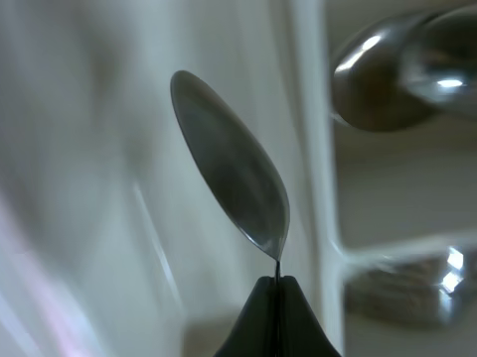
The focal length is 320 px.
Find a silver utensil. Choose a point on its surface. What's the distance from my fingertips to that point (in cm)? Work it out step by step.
Where the fingertips would meet: at (276, 293), depth ≈ 9.5 cm
Silver utensil: at (375, 107), depth ≈ 12.9 cm
Ahead = object depth - fingertip depth = 12.9 - 9.5 = 3.4 cm
Right of the fingertips ≈ 3.9 cm
Down from the fingertips ≈ -6.3 cm
Distance = sqrt(ahead^2 + right^2 + down^2) = sqrt(3.4^2 + 3.9^2 + (-6.3)^2) = 8.2 cm
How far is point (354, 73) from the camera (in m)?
0.122
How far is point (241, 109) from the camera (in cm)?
12.5
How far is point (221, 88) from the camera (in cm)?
12.1
